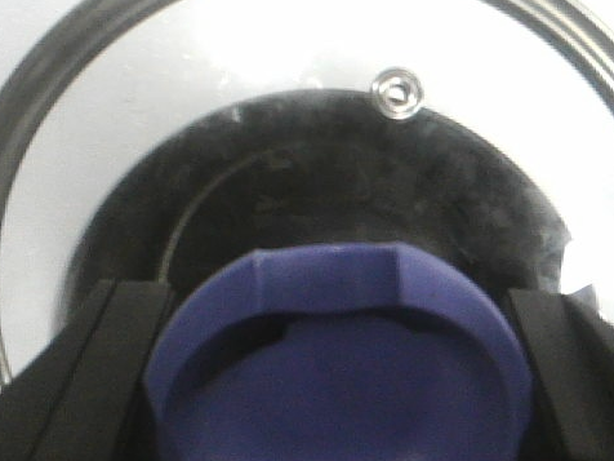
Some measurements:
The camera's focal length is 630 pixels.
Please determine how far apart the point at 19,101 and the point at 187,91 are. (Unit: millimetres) 85 mm
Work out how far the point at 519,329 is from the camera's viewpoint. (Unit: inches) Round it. 4 in
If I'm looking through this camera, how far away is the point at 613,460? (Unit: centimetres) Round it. 8 cm
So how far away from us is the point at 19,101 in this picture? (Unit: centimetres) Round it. 18 cm
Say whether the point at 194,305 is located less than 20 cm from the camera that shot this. yep
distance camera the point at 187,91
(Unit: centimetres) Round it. 26 cm
